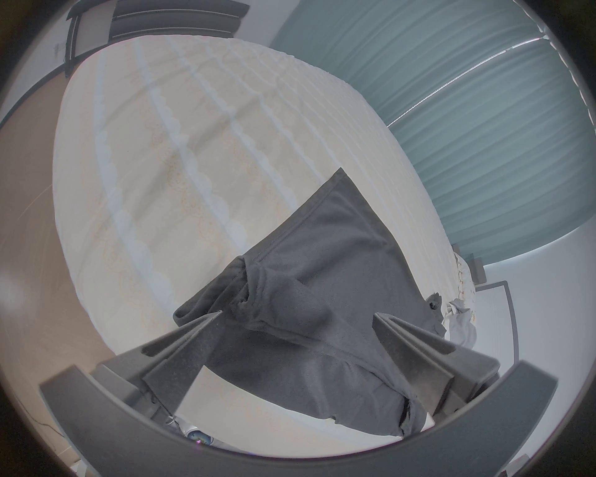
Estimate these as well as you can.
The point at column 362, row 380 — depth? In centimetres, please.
It's roughly 15.2 cm from the lens.
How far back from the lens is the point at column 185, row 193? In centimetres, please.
I'd say 12.3 cm.
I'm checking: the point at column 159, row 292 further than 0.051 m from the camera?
Yes
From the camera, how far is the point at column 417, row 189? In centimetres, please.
71.0 cm.
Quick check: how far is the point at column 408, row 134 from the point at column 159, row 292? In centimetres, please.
About 166.0 cm.
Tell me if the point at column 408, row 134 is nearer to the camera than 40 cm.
No
